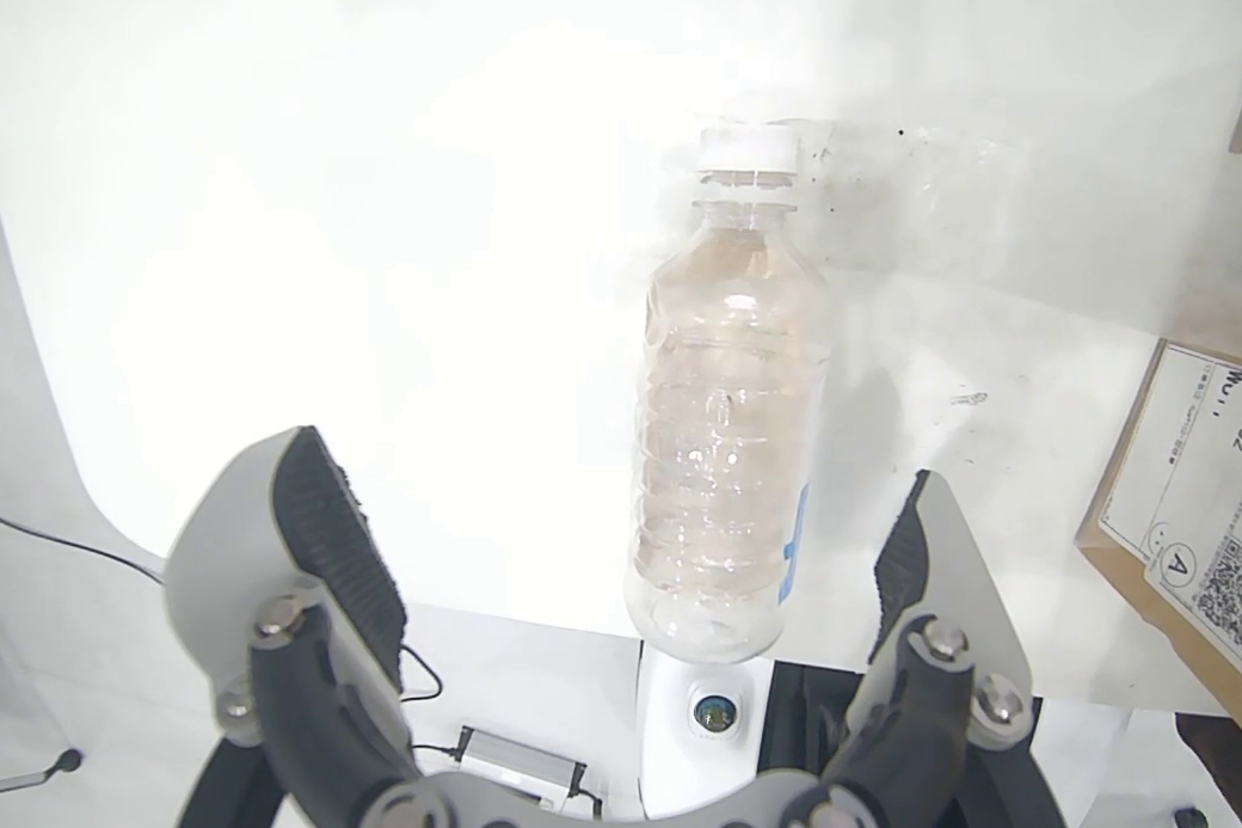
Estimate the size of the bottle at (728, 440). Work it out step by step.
Real size: about 17.8 cm
Edges: (709, 662), (756, 126)
Size in the image = sqrt((756 - 709)^2 + (662 - 126)^2) = 538 px
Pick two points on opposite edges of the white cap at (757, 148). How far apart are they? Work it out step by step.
Real size: about 2.8 cm
Edges: (699, 146), (798, 151)
Size in the image = sqrt((798 - 699)^2 + (151 - 146)^2) = 99 px
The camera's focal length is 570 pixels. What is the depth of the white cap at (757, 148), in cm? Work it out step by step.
Depth = focal length * real size / size in the image = 570 * 2.8 / 99 = 16.1 cm
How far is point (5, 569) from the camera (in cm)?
130.9
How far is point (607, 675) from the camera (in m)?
1.19
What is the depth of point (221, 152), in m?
0.22
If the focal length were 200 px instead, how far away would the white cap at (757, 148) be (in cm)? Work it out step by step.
Depth = focal length * real size / size in the image = 200 * 2.8 / 99 = 5.7 cm
